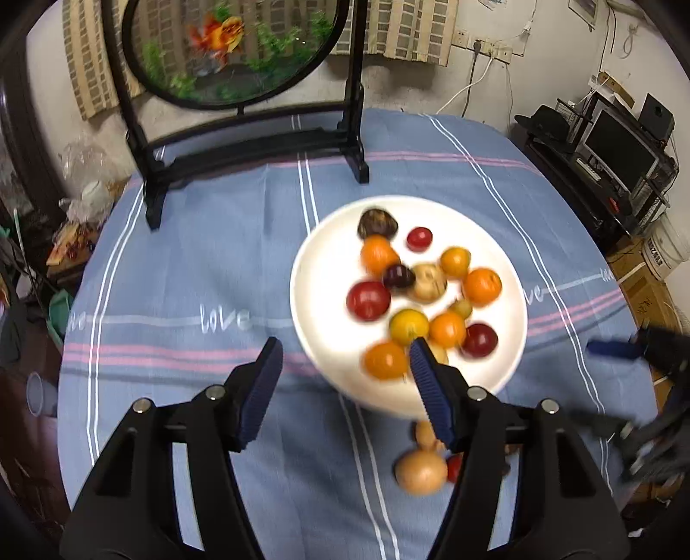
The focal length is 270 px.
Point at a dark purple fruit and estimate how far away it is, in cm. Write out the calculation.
Position in the image: (399, 277)
Opposite edges: (381, 278), (415, 275)
Span in the image = √((415 - 381)² + (278 - 275)²) = 34 px
Real span ≈ 3.2 cm
Depth = focal length · real span / span in the image = 270 · 3.2 / 34 = 25.4 cm
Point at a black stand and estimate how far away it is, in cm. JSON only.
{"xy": [159, 175], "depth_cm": 33.4}
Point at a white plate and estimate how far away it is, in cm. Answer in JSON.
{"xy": [327, 267], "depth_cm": 28.2}
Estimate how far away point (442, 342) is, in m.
0.222
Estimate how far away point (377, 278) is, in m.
0.270
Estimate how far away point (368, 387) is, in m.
0.210
